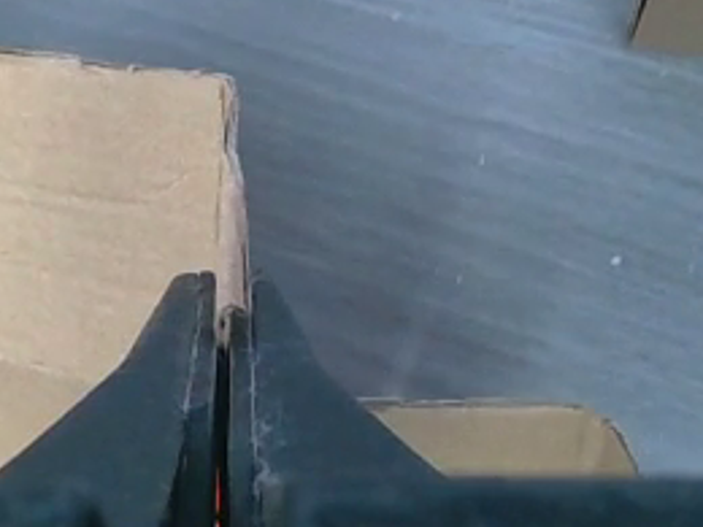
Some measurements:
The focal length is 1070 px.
What's the depth to pixel (355, 255)?
14.3 in
What's the camera depth reading for pixel (534, 85)?
14.3 in
what is distance of pixel (317, 431) to the camera
3.6 in
I want to know how far pixel (396, 114) is from the camera.
14.5 in
